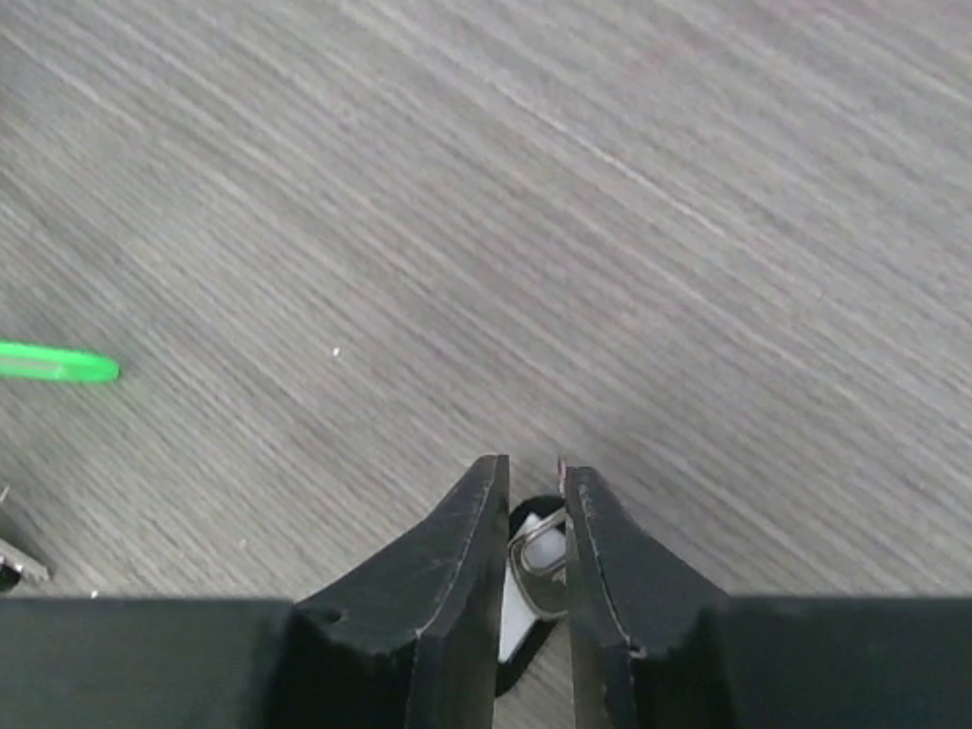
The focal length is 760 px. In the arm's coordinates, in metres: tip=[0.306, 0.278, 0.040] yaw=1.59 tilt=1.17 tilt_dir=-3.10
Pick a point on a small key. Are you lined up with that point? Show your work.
Small key: pixel (539, 549)
Spot straight below the gripper: (538, 505)
Offset right in the picture ≈ 0.000 m
Offset up in the picture ≈ -0.009 m
Picture right, in the arm's axes = (cos(yaw), sin(yaw)) = (cos(1.59), sin(1.59)) = (-0.019, 1.000)
Picture up, in the arm's axes = (-sin(yaw), cos(yaw)) = (-1.000, -0.019)
Move = offset right × picture right + offset up × picture up = 0.000 × (-0.019, 1.000) + (-0.009) × (-1.000, -0.019) = (0.009, 0.000) m
New position = tip + move = (0.306, 0.278) + (0.009, 0.000) = (0.315, 0.278) m
Length of the move = √(0.009² + 0.000²) = 0.009 m
Lined up (within 0.02 m)? 0.009 < 0.02, so yes
